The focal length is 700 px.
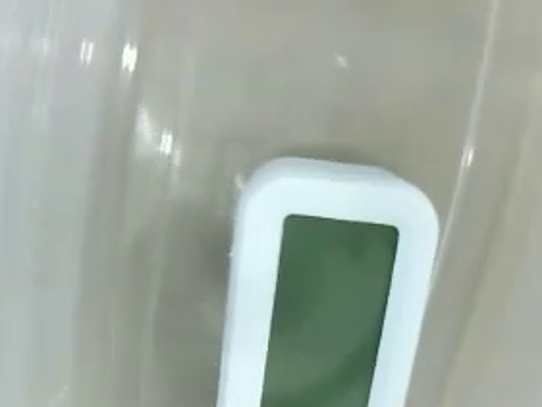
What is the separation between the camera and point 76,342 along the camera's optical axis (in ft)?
0.978

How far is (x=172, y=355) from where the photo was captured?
11.73 inches

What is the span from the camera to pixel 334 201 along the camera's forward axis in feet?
0.782

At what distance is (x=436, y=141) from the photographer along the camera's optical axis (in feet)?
0.917

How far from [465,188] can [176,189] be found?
4.68 inches

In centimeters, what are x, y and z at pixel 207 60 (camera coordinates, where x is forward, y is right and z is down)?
(27.1, -2.5, -5.6)

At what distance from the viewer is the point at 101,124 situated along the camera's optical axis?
278mm

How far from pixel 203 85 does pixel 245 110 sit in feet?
0.064

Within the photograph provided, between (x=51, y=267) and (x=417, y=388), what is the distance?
17.1 centimetres

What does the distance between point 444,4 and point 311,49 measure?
0.185 ft

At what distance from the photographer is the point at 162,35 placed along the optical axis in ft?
0.880

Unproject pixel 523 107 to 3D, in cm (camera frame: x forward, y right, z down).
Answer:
(27.6, 10.4, -4.1)

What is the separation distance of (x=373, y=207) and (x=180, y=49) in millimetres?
99

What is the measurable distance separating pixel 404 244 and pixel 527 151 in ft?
0.265

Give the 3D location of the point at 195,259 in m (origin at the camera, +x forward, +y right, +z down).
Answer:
(0.288, -0.031, 0.023)

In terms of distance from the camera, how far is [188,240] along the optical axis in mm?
287

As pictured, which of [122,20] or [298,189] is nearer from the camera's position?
[298,189]

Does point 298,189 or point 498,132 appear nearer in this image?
point 298,189

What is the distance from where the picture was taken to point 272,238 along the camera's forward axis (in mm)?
240

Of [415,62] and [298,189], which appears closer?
[298,189]

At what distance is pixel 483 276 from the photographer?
292 mm
